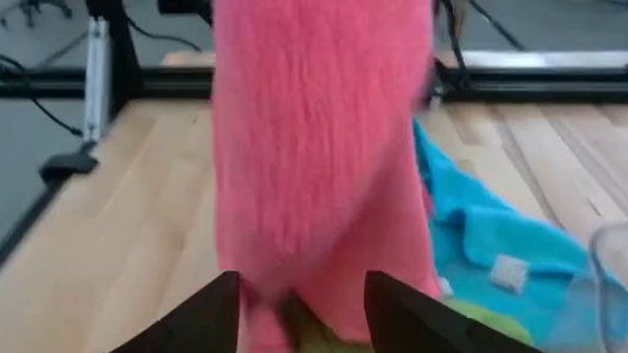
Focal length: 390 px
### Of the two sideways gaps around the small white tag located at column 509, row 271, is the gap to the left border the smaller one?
No

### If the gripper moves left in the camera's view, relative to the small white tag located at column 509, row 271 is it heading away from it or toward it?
Away from it

